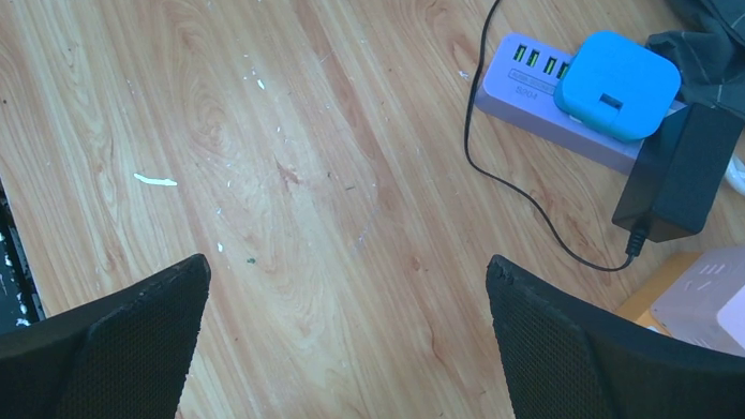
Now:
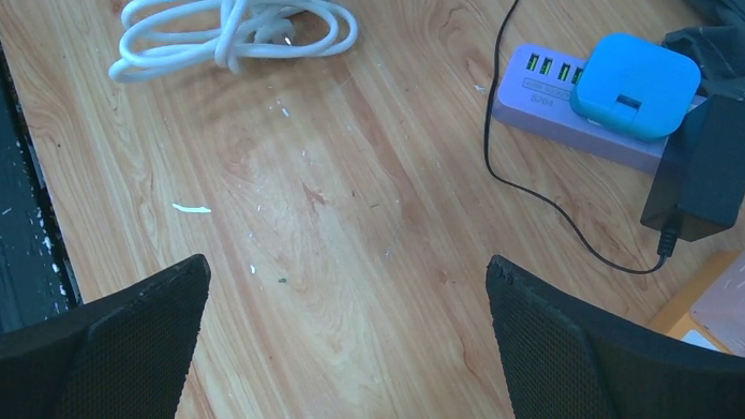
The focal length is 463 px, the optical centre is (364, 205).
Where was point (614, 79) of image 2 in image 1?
[599, 78]
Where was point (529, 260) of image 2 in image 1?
[501, 252]
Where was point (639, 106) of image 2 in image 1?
[620, 107]
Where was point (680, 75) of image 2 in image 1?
[661, 79]
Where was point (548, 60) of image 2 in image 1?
[535, 52]
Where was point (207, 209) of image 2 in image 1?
[172, 182]
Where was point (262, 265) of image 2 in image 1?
[230, 243]
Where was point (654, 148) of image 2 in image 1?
[630, 149]
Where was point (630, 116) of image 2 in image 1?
[612, 116]
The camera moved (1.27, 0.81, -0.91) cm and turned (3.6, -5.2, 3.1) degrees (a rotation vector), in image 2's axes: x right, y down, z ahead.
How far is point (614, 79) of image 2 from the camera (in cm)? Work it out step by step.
In image 1: (599, 78)
Lens distortion: small
Without the rotation = (599, 78) rotated by (-3.6, 5.2, -3.1) degrees = (643, 89)
Shift in x = 643 - 614 = 29 px
Pixels from centre = 643 - 364 = 279 px
Depth = (focal length * move right - pixels from centre * move ahead) / shift = (463 * 1.27 - 279 * (-0.91)) / 29 = (588.01 - (-253.89)) / 29 = 841.9 / 29 = 29.0 cm
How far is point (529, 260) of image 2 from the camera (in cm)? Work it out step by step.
In image 1: (501, 252)
Lens distortion: small
Without the rotation = (501, 252) rotated by (-3.6, 5.2, -3.1) degrees = (553, 275)
Shift in x = 553 - 529 = 24 px
Pixels from centre = 553 - 364 = 189 px
Depth = (focal length * move right - pixels from centre * move ahead) / shift = (463 * 1.27 - 189 * (-0.91)) / 24 = (588.01 - (-171.99)) / 24 = 760 / 24 = 31.7 cm
